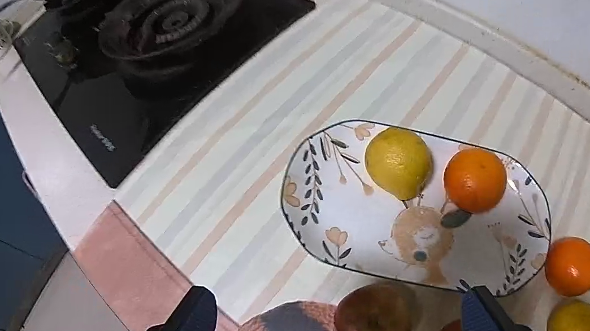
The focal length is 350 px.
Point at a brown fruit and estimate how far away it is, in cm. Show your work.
Position in the image: (373, 322)
Edge pixels: (336, 330), (410, 315)
Apparent size = sqrt((410 - 336)^2 + (330 - 315)^2) = 76 px
Real size: about 5.9 cm
Depth = focal length * real size / apparent size = 350 * 5.9 / 76 = 27.2 cm
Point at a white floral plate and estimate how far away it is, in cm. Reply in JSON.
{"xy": [348, 223], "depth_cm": 33.7}
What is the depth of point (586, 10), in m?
0.296
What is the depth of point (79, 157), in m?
0.379
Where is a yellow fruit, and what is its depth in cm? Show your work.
Position in the image: (398, 157)
Edge pixels: (369, 142), (427, 179)
Apparent size = sqrt((427 - 369)^2 + (179 - 142)^2) = 69 px
Real size: about 6.3 cm
Depth = focal length * real size / apparent size = 350 * 6.3 / 69 = 32.0 cm
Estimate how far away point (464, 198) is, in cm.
31.1
